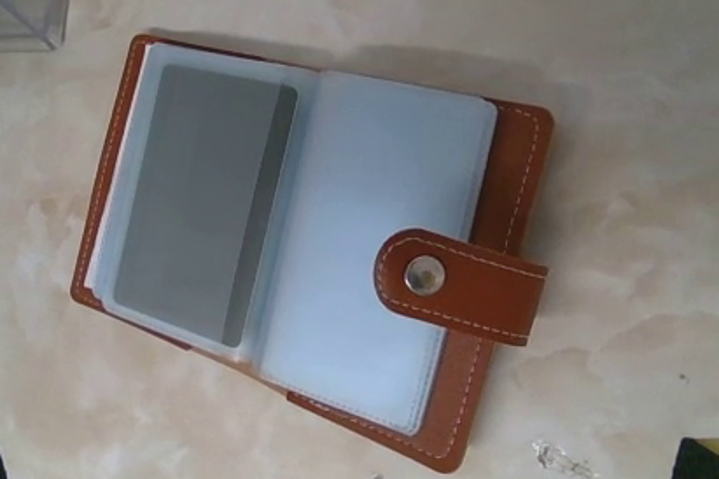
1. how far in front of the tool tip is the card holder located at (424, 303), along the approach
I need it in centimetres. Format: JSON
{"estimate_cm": 7.1}
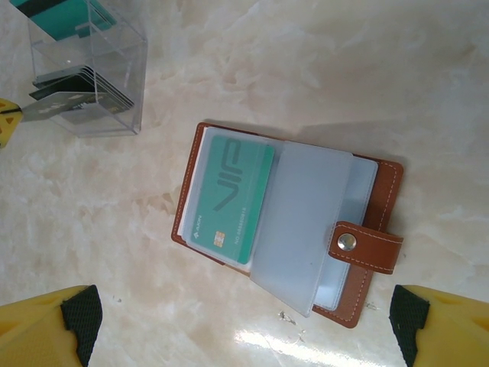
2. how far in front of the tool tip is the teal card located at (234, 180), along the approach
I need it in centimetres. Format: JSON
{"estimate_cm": 13.1}
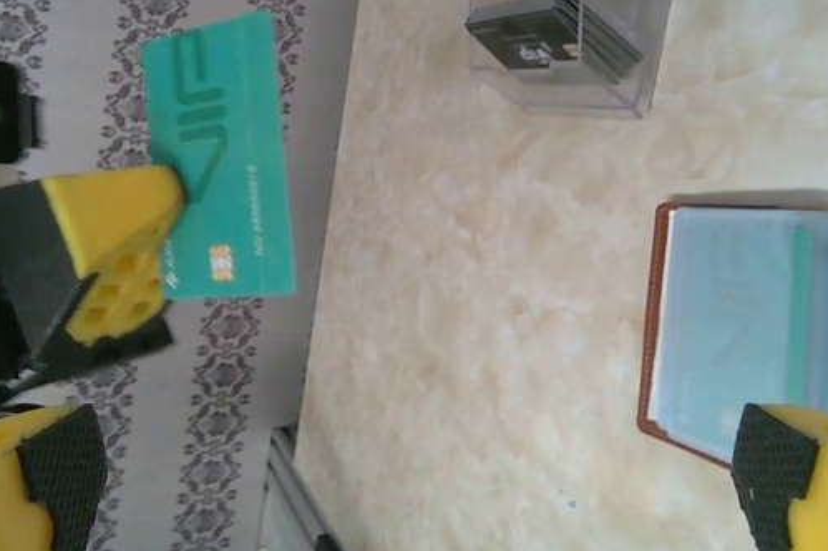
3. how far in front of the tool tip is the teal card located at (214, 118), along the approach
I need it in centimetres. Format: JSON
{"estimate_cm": 12.4}
